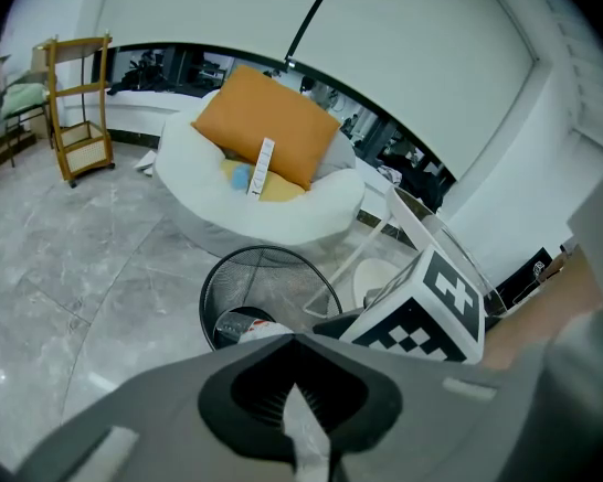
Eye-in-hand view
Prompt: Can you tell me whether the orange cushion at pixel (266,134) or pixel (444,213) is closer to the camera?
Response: orange cushion at pixel (266,134)

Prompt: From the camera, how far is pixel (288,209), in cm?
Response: 58.3

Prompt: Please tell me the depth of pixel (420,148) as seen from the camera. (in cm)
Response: 129.0

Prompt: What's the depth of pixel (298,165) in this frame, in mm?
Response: 630

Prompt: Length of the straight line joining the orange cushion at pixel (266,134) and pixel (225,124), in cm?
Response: 15.3

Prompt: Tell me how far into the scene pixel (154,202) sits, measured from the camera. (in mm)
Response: 555

